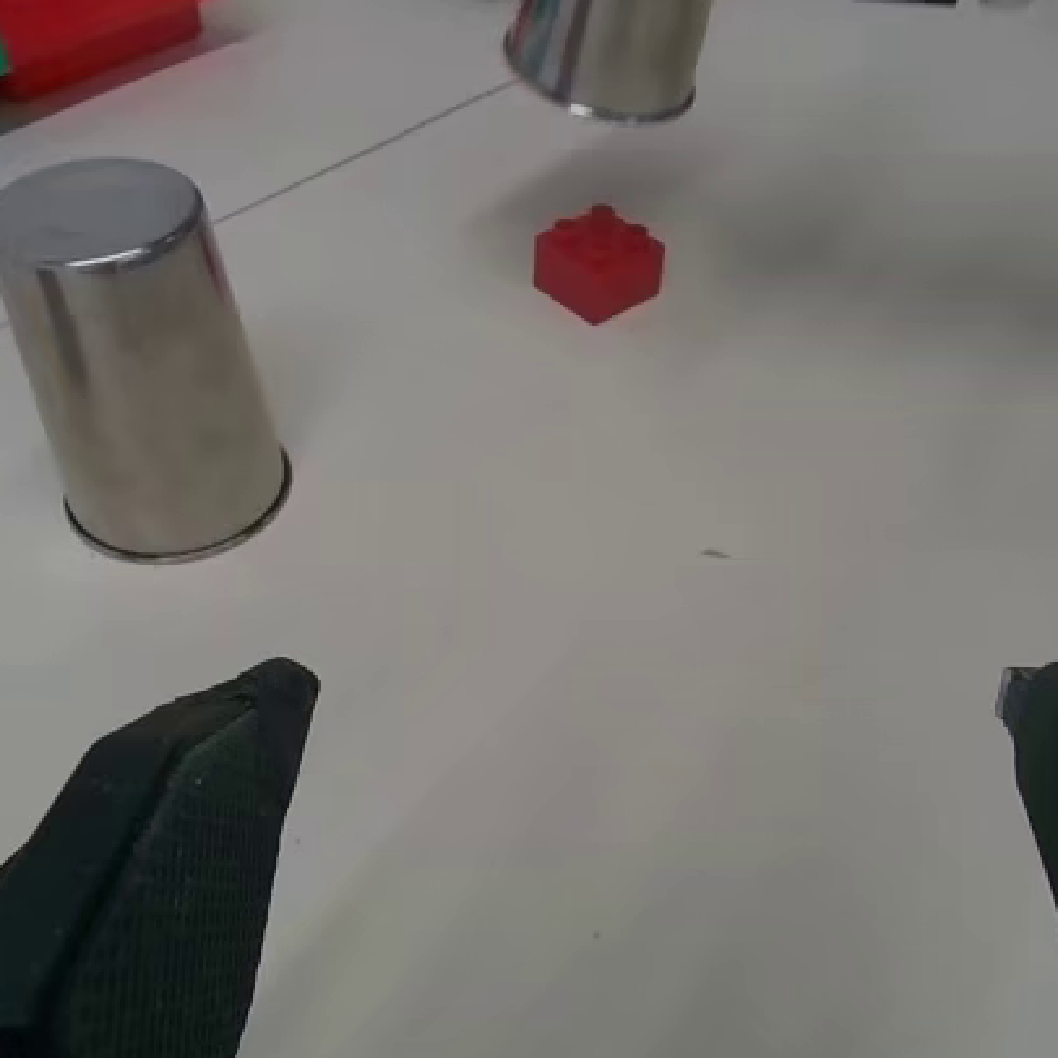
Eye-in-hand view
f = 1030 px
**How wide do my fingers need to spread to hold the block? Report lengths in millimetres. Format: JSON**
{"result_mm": 42}

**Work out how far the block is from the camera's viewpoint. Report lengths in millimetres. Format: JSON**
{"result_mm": 339}

